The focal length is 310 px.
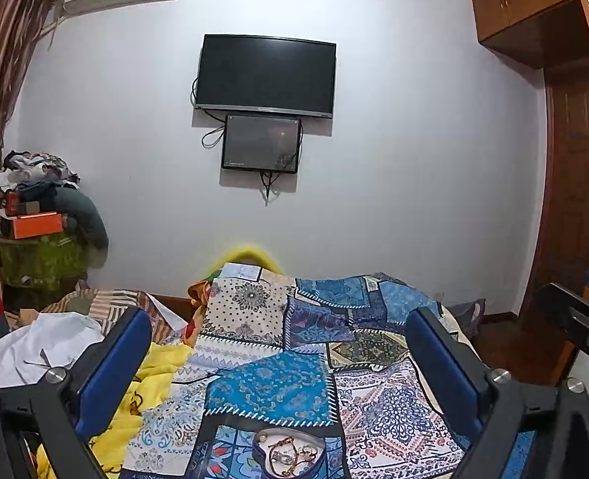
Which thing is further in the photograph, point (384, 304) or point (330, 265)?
point (330, 265)

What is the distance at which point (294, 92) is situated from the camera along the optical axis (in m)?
1.488

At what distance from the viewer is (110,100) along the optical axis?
4.756ft

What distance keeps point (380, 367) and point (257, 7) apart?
1.838 m

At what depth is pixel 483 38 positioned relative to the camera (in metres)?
1.495

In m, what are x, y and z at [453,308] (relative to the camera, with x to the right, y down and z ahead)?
(1.036, 0.454, 1.787)

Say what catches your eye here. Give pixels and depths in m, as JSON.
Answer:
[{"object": "patchwork bedspread", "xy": [384, 417], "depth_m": 0.400}, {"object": "heart-shaped tin", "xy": [289, 457], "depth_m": 0.340}]

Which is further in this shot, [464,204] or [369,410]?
[464,204]

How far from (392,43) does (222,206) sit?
1.414m

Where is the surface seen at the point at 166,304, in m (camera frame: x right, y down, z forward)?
(-0.498, 0.258, 1.122)

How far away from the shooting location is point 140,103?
1477mm

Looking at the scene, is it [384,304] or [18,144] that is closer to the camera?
[384,304]

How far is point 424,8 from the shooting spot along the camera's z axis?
1481 mm

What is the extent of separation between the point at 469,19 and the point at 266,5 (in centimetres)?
143.4

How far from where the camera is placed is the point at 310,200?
1691mm

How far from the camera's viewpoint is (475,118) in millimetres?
1672

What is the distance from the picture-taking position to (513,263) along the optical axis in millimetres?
1940

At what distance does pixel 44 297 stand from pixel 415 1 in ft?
9.286
